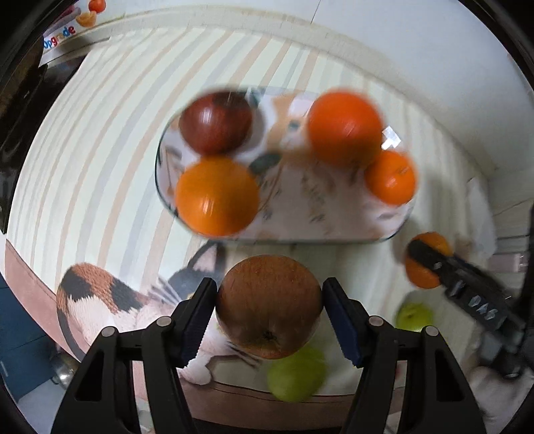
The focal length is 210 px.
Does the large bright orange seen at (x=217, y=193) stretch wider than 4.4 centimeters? Yes
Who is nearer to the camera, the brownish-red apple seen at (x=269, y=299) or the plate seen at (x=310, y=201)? The brownish-red apple
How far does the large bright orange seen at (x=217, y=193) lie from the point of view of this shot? 12.7 centimeters
